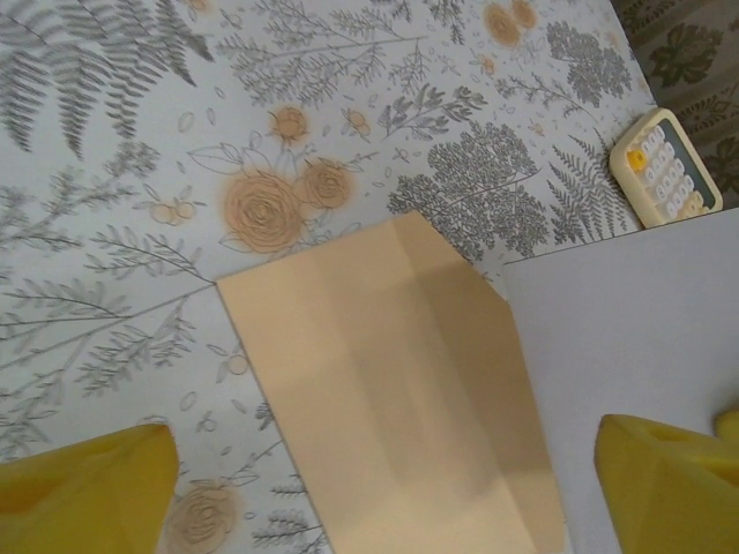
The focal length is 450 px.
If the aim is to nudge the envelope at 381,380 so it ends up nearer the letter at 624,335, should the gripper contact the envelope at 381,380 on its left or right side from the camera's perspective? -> Left.
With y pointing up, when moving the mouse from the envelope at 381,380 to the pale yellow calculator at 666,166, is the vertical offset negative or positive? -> Positive.
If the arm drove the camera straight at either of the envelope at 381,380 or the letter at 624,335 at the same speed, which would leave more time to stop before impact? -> The envelope.
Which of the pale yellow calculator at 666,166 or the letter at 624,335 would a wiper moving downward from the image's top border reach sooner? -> The pale yellow calculator.
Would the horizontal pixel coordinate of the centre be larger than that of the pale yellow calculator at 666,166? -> No.
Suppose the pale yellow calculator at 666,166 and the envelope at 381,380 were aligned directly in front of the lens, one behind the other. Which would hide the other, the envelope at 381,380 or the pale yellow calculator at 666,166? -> The envelope.
